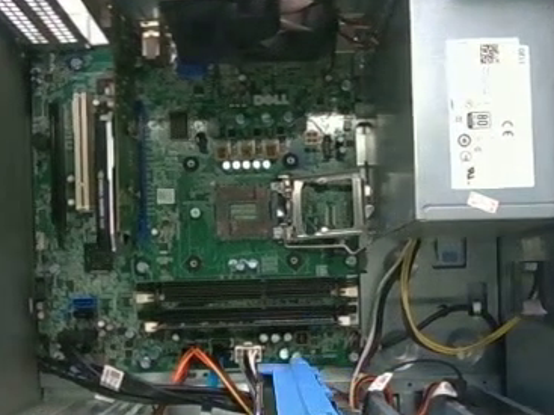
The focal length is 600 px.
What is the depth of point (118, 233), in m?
0.385
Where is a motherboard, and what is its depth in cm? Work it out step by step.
Pixel: (203, 190)
Endpoints: (34, 211), (366, 204)
Apparent size = √((366 − 34)² + (211 − 204)²) = 332 px
Real size ≈ 24.7 cm
Distance from the camera = focal length × real size / apparent size = 600 × 24.7 / 332 = 44.6 cm
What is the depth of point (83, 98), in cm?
43.5
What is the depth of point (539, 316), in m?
0.315
